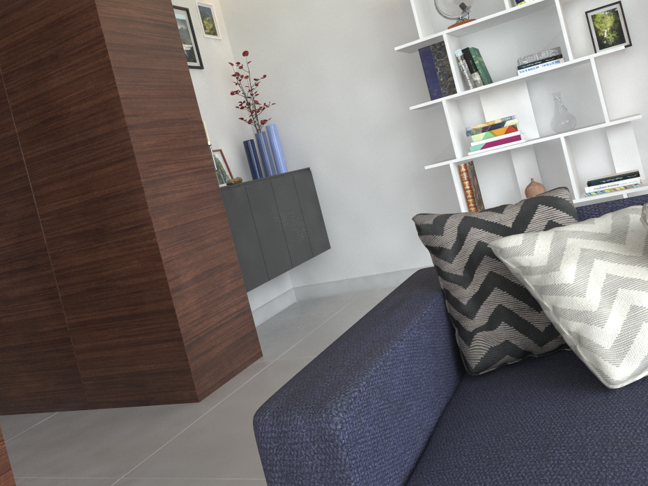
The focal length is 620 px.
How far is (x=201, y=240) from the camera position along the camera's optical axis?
3.01m

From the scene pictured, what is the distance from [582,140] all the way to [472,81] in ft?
2.33

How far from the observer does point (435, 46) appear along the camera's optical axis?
3478mm

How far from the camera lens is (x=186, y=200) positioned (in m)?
2.95

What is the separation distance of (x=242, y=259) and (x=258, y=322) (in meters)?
0.83

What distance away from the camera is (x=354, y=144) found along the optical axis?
408 cm

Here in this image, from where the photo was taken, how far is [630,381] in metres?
1.18

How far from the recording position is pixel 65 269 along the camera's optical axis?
3021mm

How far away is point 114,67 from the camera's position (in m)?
2.66

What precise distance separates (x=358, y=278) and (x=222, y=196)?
1351 millimetres

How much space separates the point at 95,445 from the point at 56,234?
102 centimetres

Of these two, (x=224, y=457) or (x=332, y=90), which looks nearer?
(x=224, y=457)

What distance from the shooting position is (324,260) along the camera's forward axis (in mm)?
4357

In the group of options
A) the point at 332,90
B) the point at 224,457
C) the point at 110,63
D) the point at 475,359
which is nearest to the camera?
the point at 475,359

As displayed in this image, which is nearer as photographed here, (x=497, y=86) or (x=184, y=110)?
(x=184, y=110)

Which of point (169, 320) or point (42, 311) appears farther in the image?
point (42, 311)

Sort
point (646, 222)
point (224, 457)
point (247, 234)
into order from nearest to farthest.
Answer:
point (646, 222), point (224, 457), point (247, 234)

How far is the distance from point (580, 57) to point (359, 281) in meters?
1.97

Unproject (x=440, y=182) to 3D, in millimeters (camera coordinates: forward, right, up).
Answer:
(3881, 733, 386)

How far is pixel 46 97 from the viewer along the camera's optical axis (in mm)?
2852

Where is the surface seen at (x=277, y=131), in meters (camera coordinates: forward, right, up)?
(4.20, -0.32, 0.77)

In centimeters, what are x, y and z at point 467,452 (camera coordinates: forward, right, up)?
(114, 25, -37)

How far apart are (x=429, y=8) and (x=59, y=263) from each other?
2.56m
